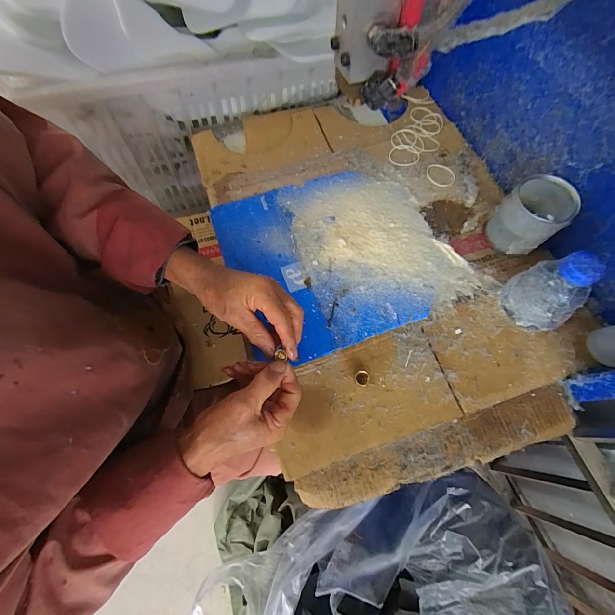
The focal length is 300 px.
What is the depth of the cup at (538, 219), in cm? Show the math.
Endpoints: (489, 243), (571, 184)
Actual size ≈ 15.1 cm
Size in the image = √((571 − 489)² + (243 − 184)²) = 101 px
Distance from the camera = focal length × actual size ÷ size in the image = 300 × 15.1 ÷ 101 = 44.9 cm
